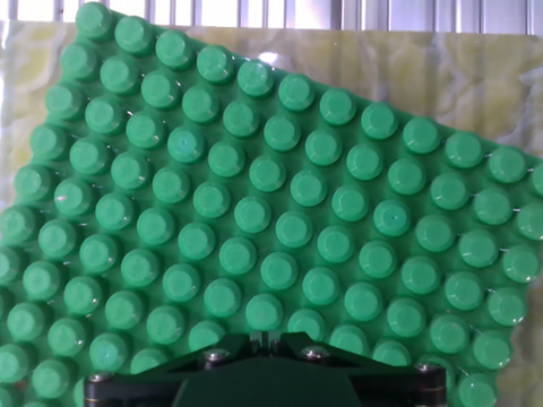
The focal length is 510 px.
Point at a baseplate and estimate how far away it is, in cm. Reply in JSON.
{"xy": [244, 202], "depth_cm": 36.7}
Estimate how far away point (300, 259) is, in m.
0.37
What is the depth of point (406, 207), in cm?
36.6
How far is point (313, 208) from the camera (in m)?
0.37
